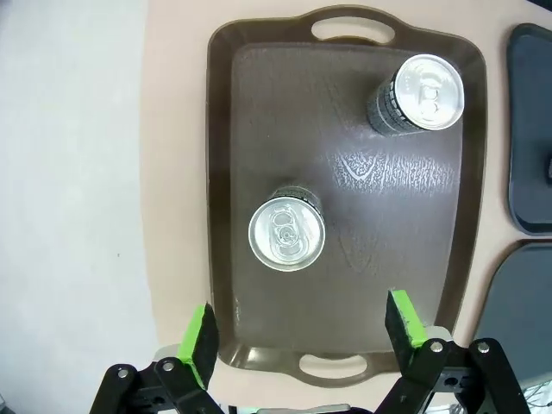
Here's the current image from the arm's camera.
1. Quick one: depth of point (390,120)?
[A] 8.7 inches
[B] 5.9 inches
A
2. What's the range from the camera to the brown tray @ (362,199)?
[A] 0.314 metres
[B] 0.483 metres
A
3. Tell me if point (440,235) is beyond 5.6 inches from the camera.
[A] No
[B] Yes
B
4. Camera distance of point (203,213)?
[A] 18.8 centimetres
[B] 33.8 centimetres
B
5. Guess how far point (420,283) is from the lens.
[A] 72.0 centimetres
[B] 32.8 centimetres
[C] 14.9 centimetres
B
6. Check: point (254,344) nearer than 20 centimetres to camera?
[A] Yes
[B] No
B
